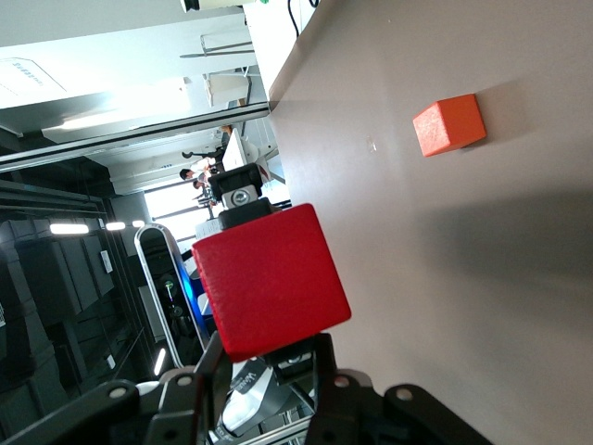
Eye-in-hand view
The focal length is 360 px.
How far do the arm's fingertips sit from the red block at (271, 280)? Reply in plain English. Measured from the fingertips, the red block at (271, 280) is 3.5cm away.
